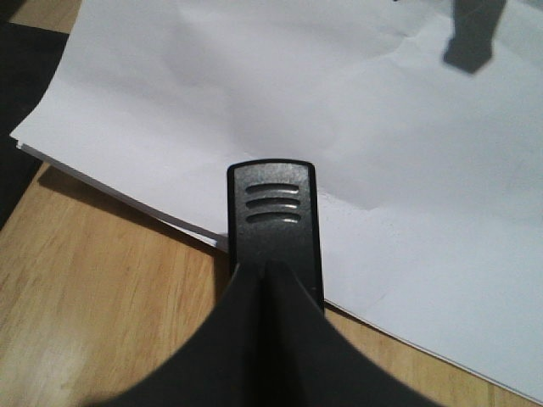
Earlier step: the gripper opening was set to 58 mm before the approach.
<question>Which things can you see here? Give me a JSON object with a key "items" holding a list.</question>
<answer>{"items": ["white paper", "black object with three ridges", "wooden surface", "dark blurry shape at the bottom edge", "dark blurry shape at the top right"]}</answer>
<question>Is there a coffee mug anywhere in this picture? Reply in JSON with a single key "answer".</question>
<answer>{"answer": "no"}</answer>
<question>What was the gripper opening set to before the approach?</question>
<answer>58 mm</answer>
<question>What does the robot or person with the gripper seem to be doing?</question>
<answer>Handling a black object by some paper</answer>
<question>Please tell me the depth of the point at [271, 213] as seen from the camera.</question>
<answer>about 15.0 cm</answer>
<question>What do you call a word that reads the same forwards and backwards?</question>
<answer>A palindrome</answer>
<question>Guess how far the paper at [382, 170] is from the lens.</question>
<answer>about 24.8 cm</answer>
